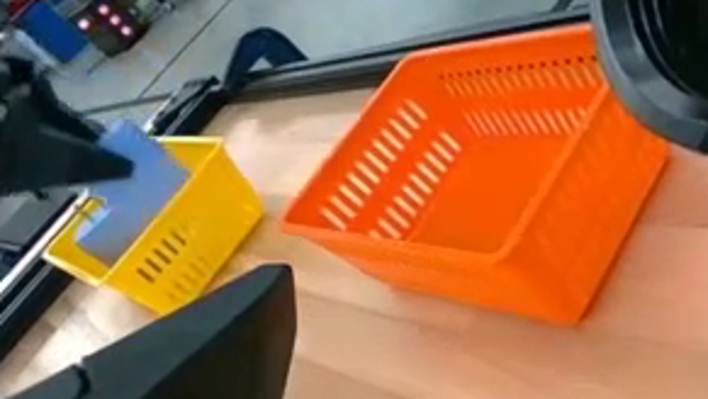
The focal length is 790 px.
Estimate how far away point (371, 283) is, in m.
0.383
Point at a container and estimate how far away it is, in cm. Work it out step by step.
Position in the image: (171, 263)
Edges: (106, 286), (229, 162)
Size in the image = sqrt((229 - 106)**2 + (286 - 162)**2) = 175 px
Real size ~ 9.8 cm
Depth = focal length * real size / size in the image = 790 * 9.8 / 175 = 44.2 cm
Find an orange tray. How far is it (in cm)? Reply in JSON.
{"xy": [473, 195], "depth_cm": 37.6}
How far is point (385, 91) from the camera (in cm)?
38.6
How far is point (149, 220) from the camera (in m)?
0.489
